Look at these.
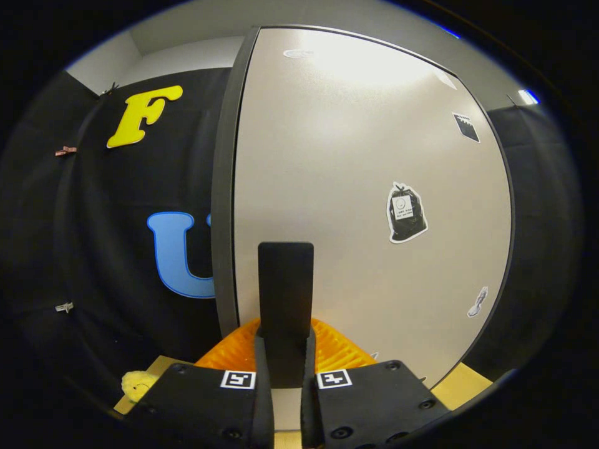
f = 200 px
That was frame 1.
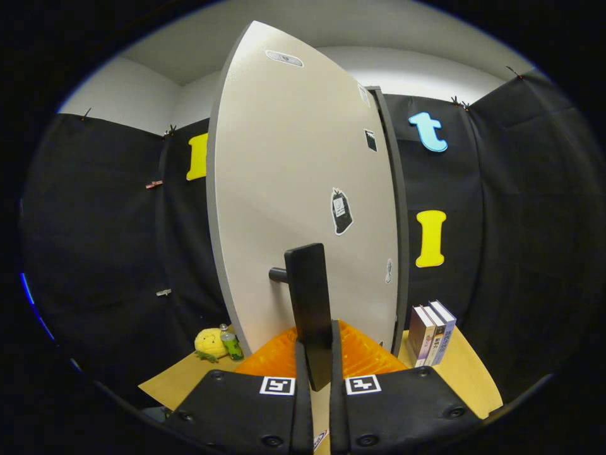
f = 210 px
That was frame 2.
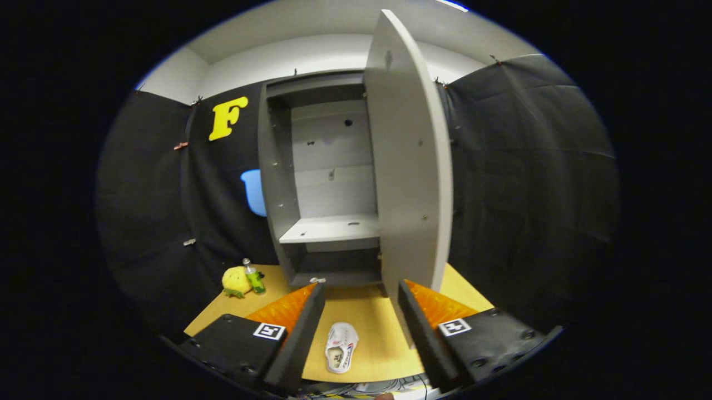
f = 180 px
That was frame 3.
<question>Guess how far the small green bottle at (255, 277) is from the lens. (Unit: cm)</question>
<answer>~57.3 cm</answer>
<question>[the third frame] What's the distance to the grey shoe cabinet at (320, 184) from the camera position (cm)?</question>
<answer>~76.0 cm</answer>
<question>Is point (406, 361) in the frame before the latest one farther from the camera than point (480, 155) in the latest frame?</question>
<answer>no</answer>
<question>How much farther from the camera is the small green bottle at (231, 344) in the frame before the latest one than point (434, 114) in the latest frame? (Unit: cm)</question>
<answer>41.7 cm</answer>
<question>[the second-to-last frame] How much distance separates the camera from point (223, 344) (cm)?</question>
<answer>~59.2 cm</answer>
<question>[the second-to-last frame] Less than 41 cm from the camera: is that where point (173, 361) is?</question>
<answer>no</answer>
